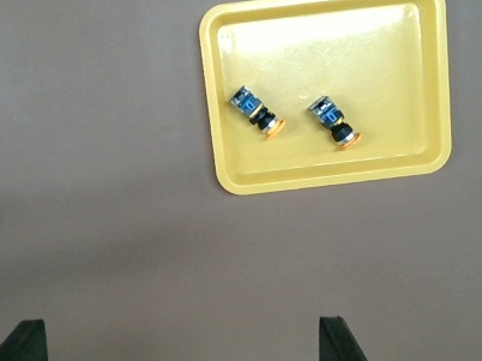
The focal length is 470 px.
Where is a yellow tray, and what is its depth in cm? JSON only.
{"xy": [367, 47], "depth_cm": 65.6}
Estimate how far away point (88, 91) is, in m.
0.669
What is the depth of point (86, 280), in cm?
71.3
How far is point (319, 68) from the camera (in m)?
0.662
